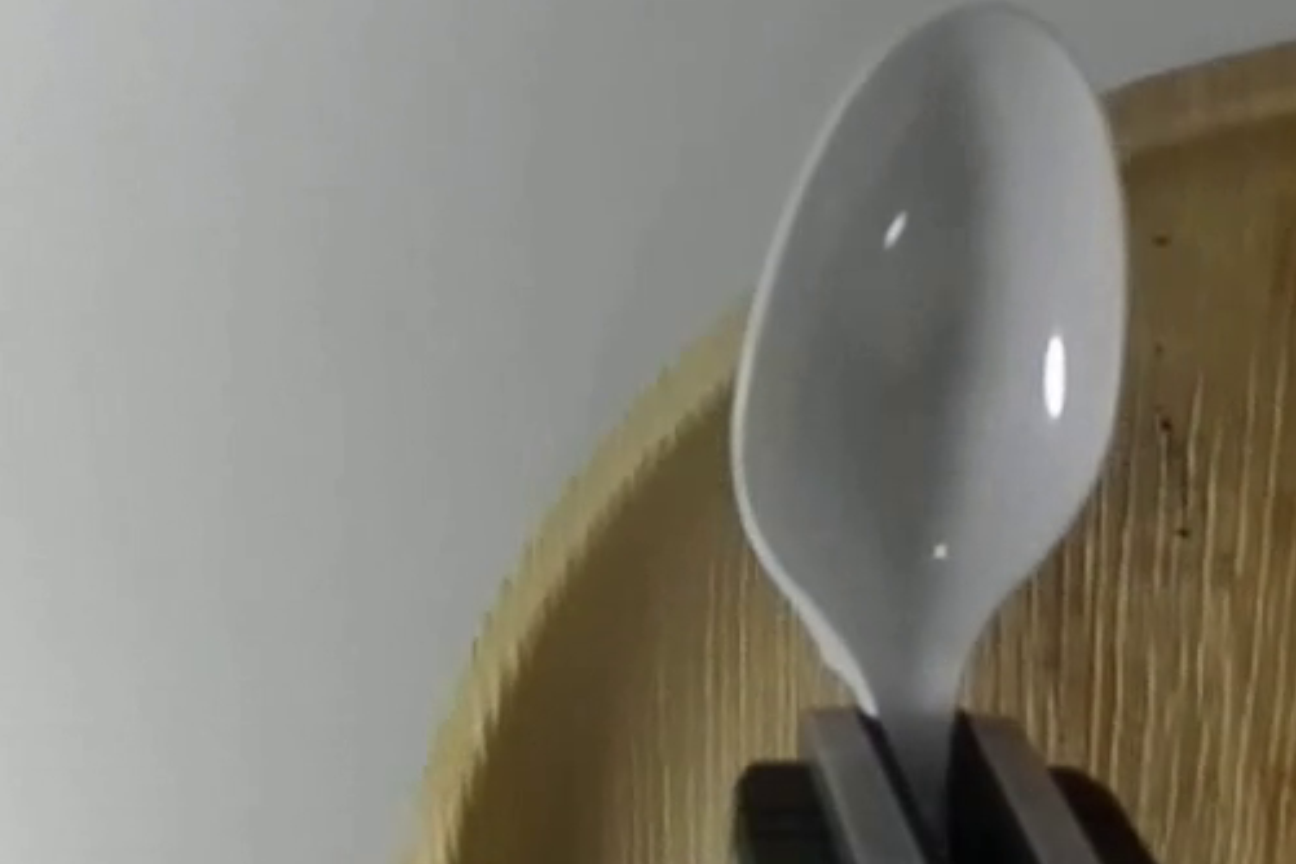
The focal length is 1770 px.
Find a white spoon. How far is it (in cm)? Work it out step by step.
Location: (932, 345)
Edges: (826, 661), (1052, 38)
Size in the image = √((1052 - 826)² + (661 - 38)²) = 663 px
True size ≈ 6.1 cm
Distance = focal length · true size / size in the image = 1770 · 6.1 / 663 = 16.3 cm
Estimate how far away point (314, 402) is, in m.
0.259
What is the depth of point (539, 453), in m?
0.253
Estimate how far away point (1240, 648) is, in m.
0.235
